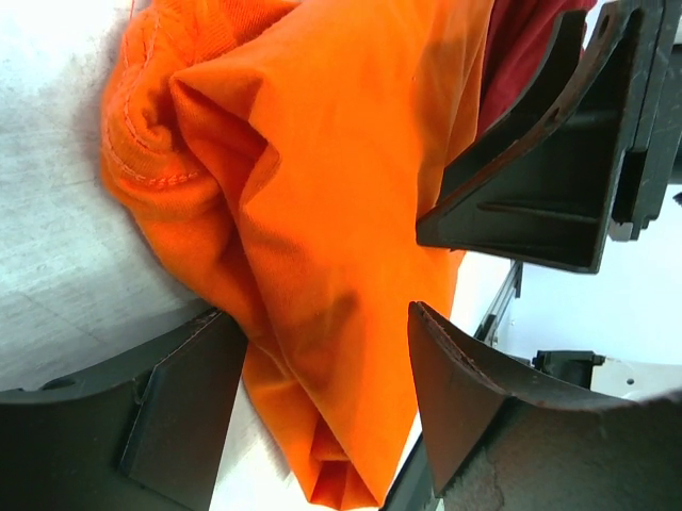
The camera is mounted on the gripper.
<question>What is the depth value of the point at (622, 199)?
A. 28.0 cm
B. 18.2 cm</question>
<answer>B. 18.2 cm</answer>
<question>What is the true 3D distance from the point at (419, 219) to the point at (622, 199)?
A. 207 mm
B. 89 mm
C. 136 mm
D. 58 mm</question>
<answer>B. 89 mm</answer>
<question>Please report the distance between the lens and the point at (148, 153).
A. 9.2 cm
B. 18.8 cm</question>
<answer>A. 9.2 cm</answer>
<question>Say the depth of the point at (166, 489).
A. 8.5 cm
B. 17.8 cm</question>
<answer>A. 8.5 cm</answer>
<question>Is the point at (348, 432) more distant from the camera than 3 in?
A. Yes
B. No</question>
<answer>A. Yes</answer>
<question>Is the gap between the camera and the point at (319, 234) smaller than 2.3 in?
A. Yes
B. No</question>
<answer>B. No</answer>
